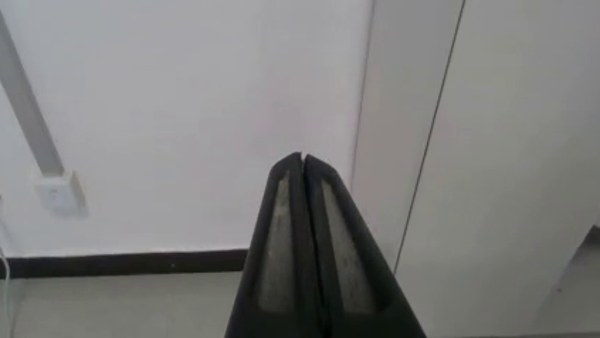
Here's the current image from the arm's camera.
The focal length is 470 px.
Weighing the point at x=51, y=183 against the point at x=484, y=205 for camera distance, the nearer is the point at x=484, y=205.
From the camera's viewpoint, the closer of the point at x=403, y=142 and the point at x=379, y=60 is the point at x=403, y=142.
The estimated depth of the point at x=159, y=233 from the camera is 88.9 cm.
Along the camera's viewing axis, the point at x=264, y=152 is 78.2 cm out.
The camera depth at the point at x=271, y=39 is 66.4 cm.
In the real scene, the point at x=403, y=142 and the point at x=271, y=39 are separated by 25.7 cm, point to point.
